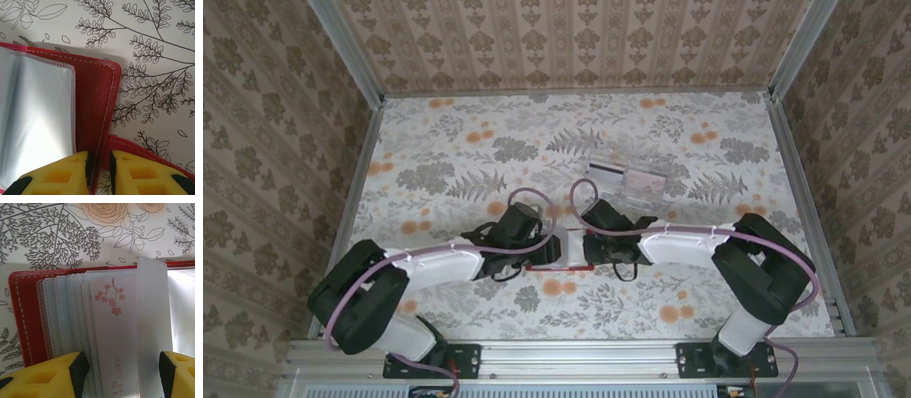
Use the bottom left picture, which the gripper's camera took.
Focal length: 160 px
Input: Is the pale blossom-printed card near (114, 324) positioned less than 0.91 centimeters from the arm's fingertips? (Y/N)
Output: N.
